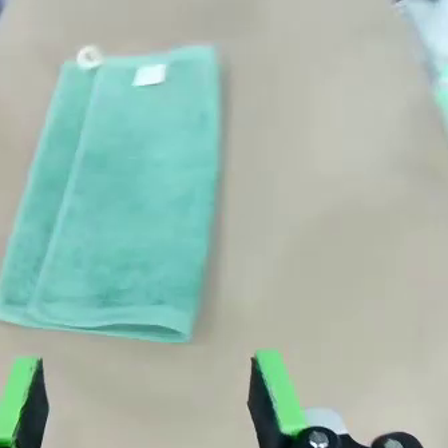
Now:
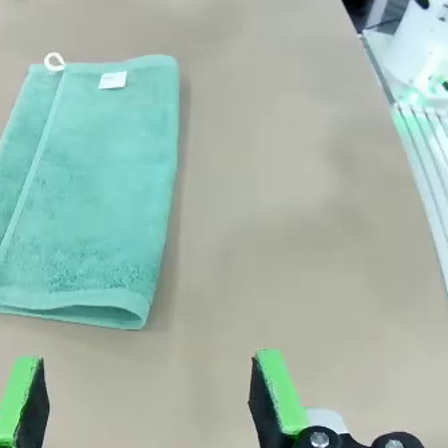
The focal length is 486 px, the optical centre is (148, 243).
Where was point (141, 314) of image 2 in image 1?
[184, 331]
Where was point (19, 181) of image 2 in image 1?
[59, 190]
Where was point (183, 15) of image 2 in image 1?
out of view
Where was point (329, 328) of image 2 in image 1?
[369, 337]
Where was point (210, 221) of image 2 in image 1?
[252, 227]
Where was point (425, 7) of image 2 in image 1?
out of view
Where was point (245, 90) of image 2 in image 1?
[285, 80]
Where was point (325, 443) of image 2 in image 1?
on the gripper
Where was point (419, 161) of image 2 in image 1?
out of view
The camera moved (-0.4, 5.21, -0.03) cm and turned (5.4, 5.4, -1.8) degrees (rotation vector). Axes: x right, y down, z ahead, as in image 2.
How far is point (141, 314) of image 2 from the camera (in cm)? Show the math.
In image 1: (184, 331)
Lens distortion: small
With the camera's turn undone = (184, 331) rotated by (-5.4, -5.4, 1.8) degrees = (135, 379)
Parallax in y = 379 - 314 = 65 px
Pixels from centre = 379 - 243 = 136 px
Depth = (focal length * move down - pixels from centre * move ahead) / parallax = (486 * 5.21 - 136 * (-0.03)) / 65 = (2532.06 - (-4.08)) / 65 = 2536.14 / 65 = 39.0 cm
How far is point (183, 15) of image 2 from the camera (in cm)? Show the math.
In image 1: out of view, so can't triangulate
Depth by eye ~ 66.6 cm
